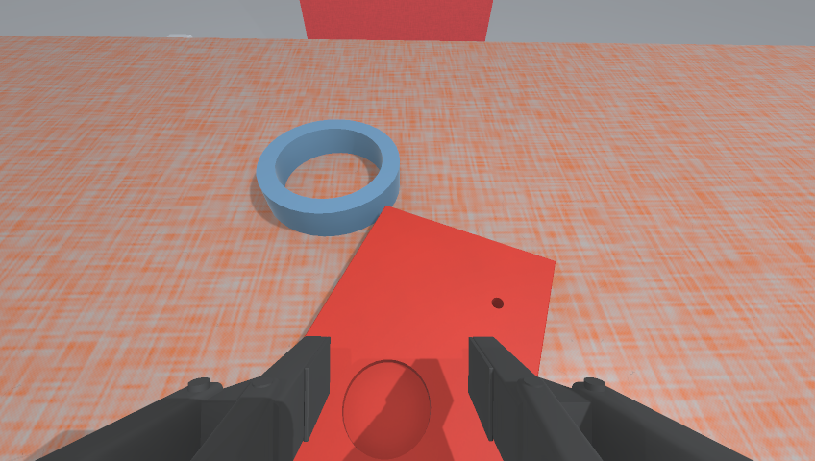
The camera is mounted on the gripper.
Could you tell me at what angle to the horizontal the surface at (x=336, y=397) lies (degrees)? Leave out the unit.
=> 0
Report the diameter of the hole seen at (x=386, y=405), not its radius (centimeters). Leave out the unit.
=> 4
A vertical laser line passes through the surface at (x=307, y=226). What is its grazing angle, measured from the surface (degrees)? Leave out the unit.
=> 0
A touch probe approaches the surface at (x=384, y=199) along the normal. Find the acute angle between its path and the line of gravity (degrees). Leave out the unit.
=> 90
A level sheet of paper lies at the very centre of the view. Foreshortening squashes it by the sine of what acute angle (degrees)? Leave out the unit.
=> 52
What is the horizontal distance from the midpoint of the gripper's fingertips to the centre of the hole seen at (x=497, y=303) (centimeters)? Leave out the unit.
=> 7
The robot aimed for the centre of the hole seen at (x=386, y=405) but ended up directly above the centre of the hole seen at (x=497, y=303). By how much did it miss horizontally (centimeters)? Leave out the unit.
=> 8
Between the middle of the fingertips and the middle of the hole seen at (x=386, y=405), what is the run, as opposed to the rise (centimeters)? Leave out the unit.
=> 1
